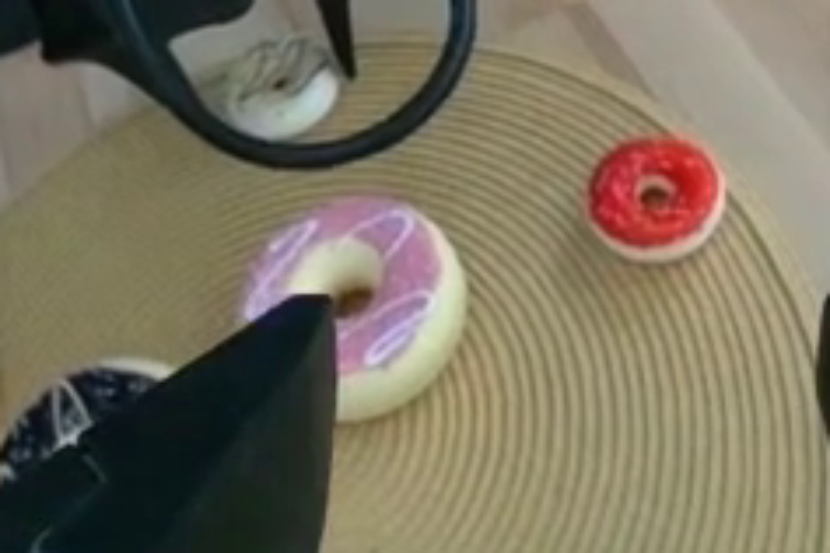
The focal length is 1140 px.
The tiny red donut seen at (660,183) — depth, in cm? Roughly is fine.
It's 41 cm away.

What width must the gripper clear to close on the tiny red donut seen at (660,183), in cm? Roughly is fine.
Maybe 5 cm.

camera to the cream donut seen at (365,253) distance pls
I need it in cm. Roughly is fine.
Approximately 41 cm.

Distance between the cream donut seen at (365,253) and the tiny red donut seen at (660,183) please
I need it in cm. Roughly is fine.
Best guess: 11 cm.

